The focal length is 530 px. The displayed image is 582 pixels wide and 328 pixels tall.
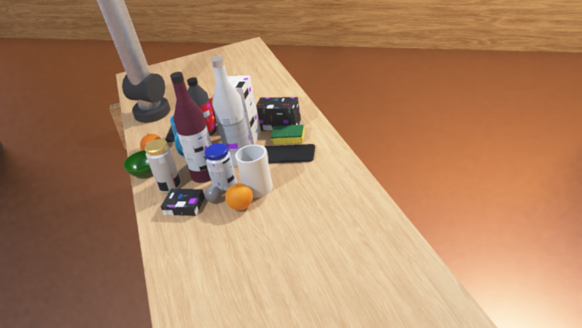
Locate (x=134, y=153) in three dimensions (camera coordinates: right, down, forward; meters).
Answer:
(-0.442, -0.029, 1.502)

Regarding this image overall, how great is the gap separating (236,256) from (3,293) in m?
1.60

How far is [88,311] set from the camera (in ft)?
6.96

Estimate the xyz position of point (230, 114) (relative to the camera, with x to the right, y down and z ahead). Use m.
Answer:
(-0.154, -0.126, 1.363)

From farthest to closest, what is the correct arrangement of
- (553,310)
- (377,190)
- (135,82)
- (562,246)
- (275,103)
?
(562,246) → (553,310) → (135,82) → (275,103) → (377,190)

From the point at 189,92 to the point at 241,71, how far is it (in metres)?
0.44

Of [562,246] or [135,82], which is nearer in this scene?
[135,82]

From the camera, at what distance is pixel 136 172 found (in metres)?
1.43

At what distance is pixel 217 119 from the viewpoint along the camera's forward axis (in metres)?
1.38

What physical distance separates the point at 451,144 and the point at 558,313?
3.522 ft

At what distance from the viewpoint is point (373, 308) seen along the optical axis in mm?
1010

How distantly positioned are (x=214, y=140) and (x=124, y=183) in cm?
141.2

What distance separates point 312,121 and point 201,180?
1.291 ft

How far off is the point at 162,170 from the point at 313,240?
0.44 meters

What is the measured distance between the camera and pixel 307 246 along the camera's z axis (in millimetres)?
1169

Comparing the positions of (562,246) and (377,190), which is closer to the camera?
(377,190)

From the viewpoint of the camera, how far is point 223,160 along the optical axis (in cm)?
131.4

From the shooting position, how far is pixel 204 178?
4.609 ft

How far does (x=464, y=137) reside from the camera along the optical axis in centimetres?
273.0

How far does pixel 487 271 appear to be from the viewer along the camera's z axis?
201.2 cm

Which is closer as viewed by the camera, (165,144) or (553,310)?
(165,144)

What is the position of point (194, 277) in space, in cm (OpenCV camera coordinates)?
(-20.7, 24.3, 113.9)

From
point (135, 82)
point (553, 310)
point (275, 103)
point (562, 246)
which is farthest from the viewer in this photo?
point (562, 246)
